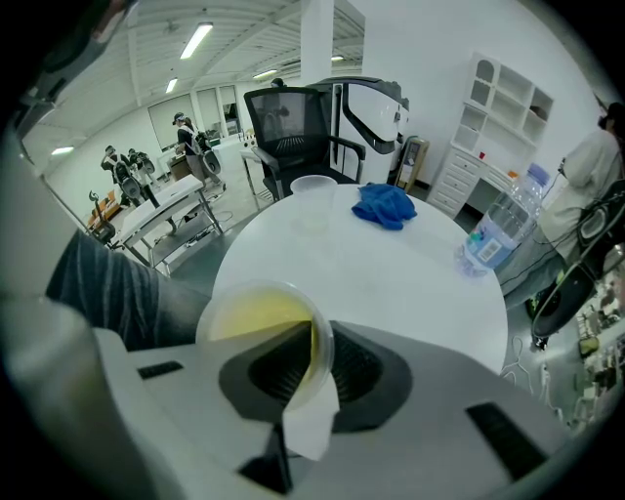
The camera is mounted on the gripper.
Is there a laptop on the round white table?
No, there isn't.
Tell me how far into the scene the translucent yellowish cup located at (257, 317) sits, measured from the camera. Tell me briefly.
11.8 cm.
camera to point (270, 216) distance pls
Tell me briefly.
That's 27.6 cm.
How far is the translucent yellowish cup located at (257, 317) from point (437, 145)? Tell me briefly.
Best guess: 239.3 cm.
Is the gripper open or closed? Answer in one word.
Closed
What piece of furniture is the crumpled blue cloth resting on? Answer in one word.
Table
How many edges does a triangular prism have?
Nine edges
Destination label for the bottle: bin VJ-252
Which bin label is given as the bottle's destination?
The bottle's destination is bin VJ-252.
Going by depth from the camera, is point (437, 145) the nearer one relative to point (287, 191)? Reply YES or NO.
NO
